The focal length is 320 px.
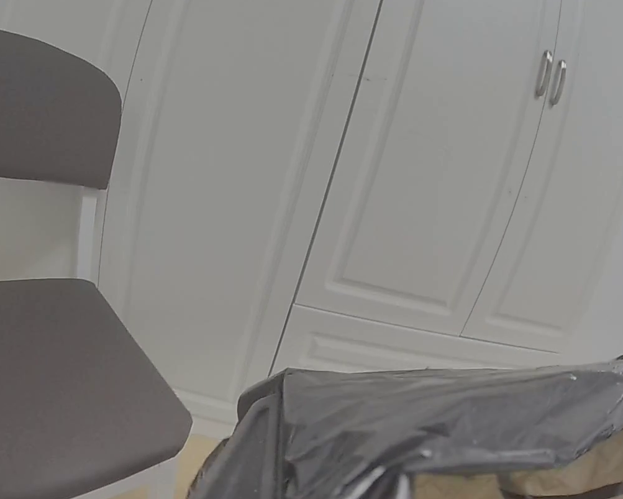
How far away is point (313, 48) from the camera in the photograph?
0.50 m

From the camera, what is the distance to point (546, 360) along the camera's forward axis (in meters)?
0.76

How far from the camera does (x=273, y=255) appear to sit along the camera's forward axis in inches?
23.64

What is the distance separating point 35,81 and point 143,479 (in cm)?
53.6

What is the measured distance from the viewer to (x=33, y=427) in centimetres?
20.4

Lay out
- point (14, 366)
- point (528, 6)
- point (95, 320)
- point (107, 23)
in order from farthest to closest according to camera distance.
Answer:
point (528, 6) → point (107, 23) → point (95, 320) → point (14, 366)

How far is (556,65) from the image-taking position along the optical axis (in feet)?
1.77

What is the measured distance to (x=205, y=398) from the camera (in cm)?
69.1

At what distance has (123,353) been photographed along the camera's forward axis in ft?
1.16

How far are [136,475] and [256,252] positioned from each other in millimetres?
409

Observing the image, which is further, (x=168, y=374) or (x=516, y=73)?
(x=168, y=374)

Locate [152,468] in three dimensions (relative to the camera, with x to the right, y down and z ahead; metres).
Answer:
(-0.169, 0.243, 0.286)

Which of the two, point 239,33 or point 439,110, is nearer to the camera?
point 239,33

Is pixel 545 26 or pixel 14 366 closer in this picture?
pixel 14 366

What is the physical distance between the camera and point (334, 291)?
2.083 feet

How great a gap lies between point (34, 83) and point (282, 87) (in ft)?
1.28

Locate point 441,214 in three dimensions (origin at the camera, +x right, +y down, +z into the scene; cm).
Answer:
(25.6, -6.7, 61.2)

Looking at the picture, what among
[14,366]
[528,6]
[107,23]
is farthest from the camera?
[528,6]

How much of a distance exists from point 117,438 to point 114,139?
1.437ft

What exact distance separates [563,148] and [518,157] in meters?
0.14

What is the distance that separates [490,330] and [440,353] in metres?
0.14

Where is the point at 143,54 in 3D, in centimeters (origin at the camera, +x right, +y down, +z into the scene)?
(-29.2, -34.5, 46.4)

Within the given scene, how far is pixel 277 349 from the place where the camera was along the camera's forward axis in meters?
0.66
